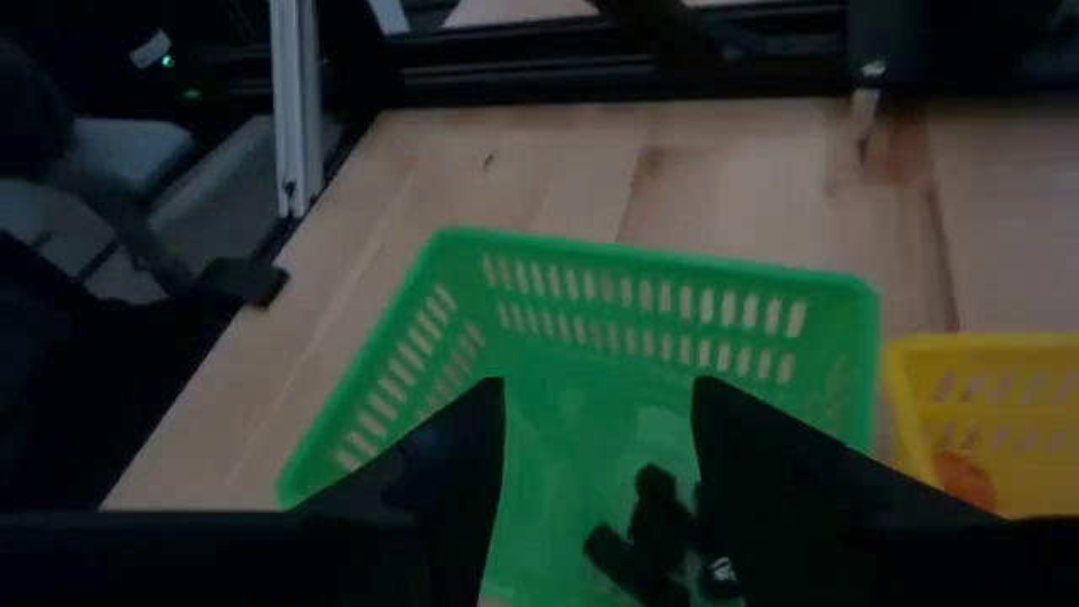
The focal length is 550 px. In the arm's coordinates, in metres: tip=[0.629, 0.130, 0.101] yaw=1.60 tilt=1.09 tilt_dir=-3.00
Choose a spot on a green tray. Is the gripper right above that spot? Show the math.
Green tray: pixel (594, 321)
Where the gripper would land: (634, 544)
Error right in the image ≈ -0.006 m
Error up in the image ≈ 0.075 m
Image right, in the arm's axes = (cos(yaw), sin(yaw)) = (cos(1.60), sin(1.60)) = (-0.029, 1.000)
Image up, in the arm's axes = (-sin(yaw), cos(yaw)) = (-1.000, -0.029)
Move = error right × image right + error up × image up = -0.006 × (-0.029, 1.000) + 0.075 × (-1.000, -0.029) = (-0.075, -0.008) m
Target = tip + move = (0.629, 0.130) + (-0.075, -0.008) = (0.554, 0.122) m
Length of the move = √((-0.075)² + (-0.008)²) = 0.075 m
Lined up (within 0.02 m)? 0.075 ≥ 0.02, so no
